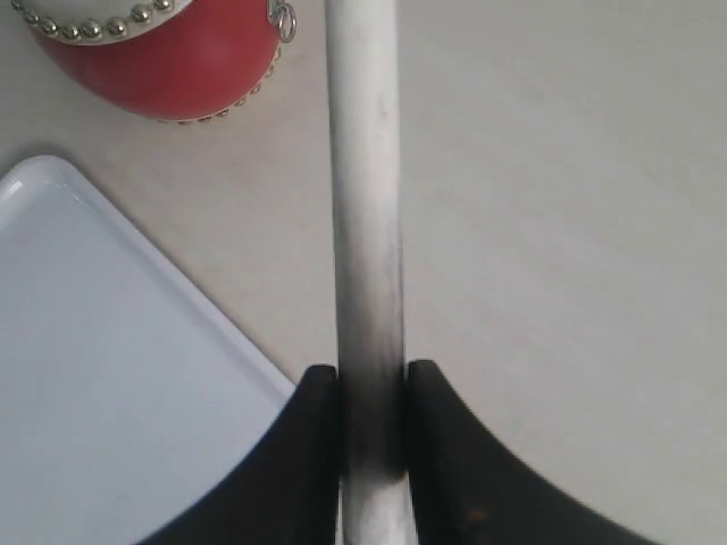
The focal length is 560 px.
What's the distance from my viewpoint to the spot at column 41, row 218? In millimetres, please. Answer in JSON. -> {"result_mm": 353}
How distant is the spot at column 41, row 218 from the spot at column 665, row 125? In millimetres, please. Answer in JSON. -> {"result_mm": 373}
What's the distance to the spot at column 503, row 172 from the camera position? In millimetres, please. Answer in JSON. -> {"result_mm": 317}
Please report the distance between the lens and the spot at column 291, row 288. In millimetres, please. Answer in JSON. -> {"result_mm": 319}
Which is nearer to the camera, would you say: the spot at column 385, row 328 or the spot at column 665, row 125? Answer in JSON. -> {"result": "spot at column 385, row 328"}
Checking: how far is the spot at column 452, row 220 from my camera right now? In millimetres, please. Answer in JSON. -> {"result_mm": 314}
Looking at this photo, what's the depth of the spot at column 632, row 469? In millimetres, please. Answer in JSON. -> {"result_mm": 275}
